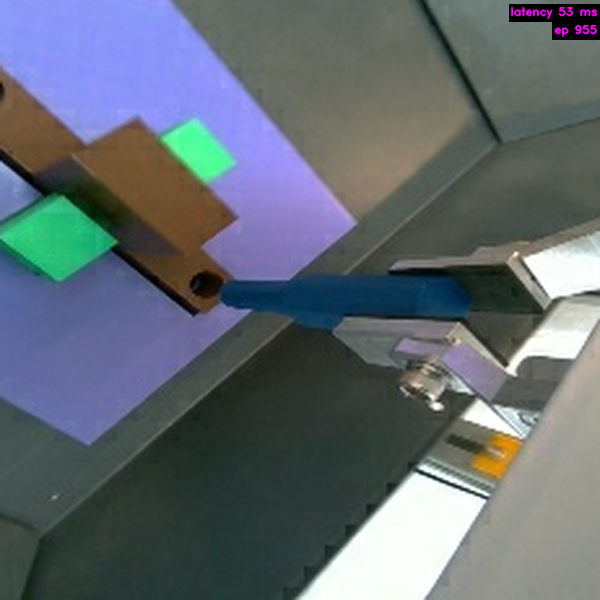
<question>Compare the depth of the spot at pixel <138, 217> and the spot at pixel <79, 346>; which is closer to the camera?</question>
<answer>The spot at pixel <138, 217></answer>
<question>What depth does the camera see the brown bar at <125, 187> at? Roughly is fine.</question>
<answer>~19 centimetres</answer>
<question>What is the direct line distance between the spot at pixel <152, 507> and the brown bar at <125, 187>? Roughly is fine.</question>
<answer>~25 centimetres</answer>
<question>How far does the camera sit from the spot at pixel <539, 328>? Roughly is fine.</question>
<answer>~32 centimetres</answer>
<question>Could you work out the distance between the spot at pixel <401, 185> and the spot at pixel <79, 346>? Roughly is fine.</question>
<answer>~30 centimetres</answer>
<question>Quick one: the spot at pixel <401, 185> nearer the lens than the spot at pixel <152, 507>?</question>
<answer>Nope</answer>
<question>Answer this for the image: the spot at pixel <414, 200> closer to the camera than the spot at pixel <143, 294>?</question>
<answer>Nope</answer>
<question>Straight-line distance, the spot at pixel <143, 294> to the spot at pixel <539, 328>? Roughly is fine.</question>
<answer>~23 centimetres</answer>
